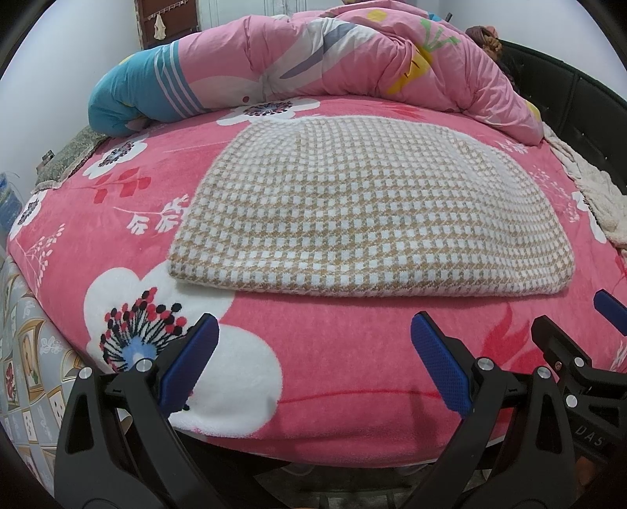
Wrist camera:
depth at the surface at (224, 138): 421 millimeters.
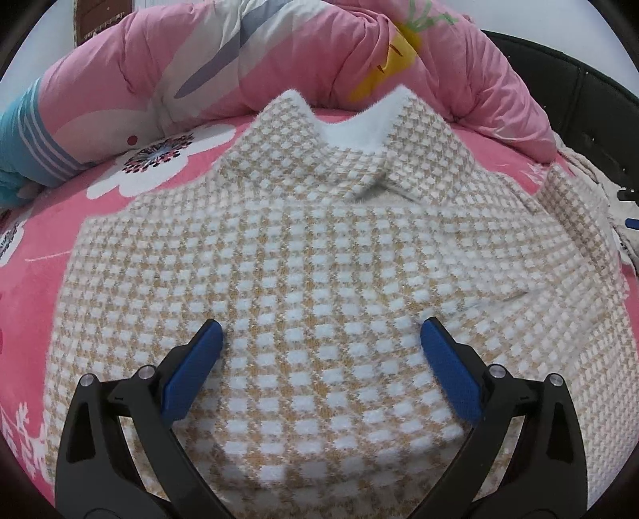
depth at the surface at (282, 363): 98 millimeters.
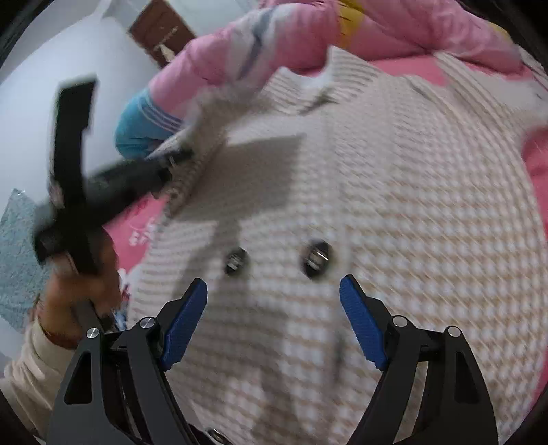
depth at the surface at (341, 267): 144 millimeters.
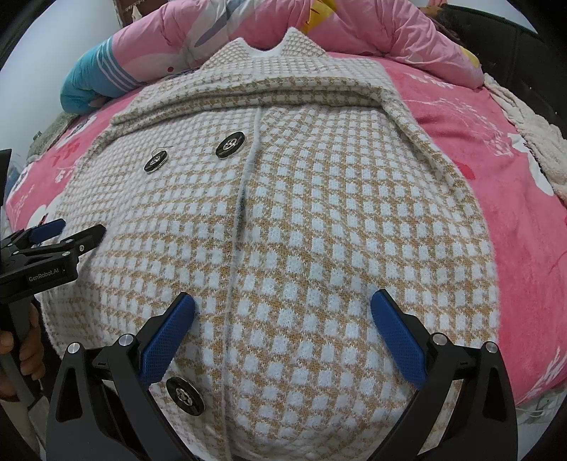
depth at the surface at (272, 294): 105 millimeters.
